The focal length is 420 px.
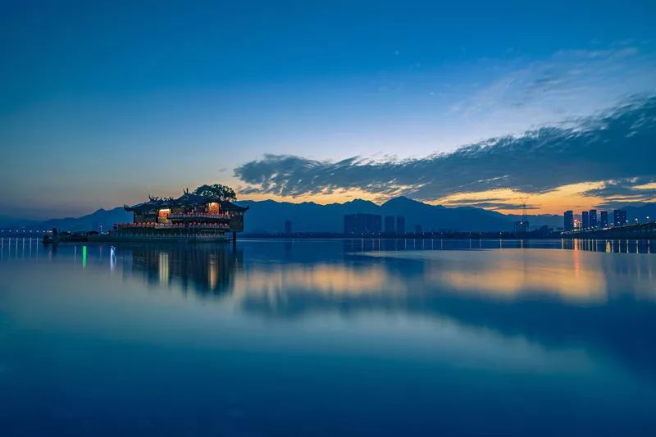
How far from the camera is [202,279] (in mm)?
28422

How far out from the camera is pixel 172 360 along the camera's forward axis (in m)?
11.2

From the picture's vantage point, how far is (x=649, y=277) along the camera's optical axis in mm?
33156

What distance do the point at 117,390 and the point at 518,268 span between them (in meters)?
42.2

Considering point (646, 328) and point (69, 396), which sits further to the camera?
point (646, 328)

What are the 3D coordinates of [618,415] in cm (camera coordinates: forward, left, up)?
(784, -544, -368)

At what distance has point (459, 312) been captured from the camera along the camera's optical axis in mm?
18250

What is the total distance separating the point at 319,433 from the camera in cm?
691

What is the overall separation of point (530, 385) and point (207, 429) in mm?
6927

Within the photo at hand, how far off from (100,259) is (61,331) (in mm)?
38043

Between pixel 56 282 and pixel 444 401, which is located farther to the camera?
pixel 56 282

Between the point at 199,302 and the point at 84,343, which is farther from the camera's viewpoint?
the point at 199,302

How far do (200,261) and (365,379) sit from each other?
1463 inches

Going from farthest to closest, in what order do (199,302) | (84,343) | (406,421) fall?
1. (199,302)
2. (84,343)
3. (406,421)

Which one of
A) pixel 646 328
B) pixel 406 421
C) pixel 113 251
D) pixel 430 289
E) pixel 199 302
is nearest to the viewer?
pixel 406 421

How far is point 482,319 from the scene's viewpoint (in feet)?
55.2

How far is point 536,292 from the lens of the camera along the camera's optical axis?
25562 mm

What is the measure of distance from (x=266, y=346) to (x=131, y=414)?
5326mm

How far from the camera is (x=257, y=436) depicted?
6.75 metres

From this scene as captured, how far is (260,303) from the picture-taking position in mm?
20031

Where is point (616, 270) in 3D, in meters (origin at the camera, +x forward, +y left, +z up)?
(39.59, -27.24, -4.96)

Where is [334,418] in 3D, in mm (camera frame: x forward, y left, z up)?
(7508, -125, -3585)

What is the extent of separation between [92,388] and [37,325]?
8.55m
